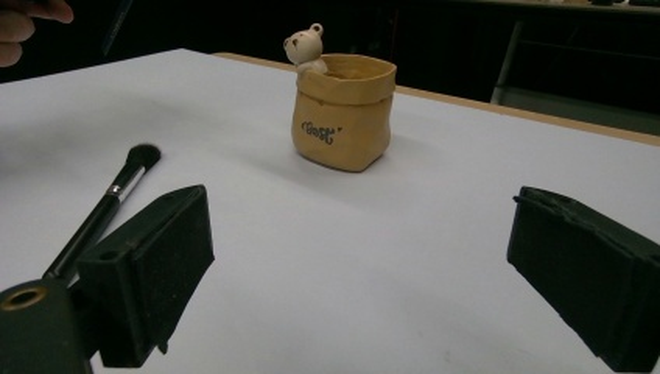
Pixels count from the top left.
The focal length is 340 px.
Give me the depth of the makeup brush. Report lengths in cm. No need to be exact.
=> 22 cm.
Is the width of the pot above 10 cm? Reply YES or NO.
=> NO.
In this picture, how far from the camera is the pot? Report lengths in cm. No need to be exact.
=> 26 cm.
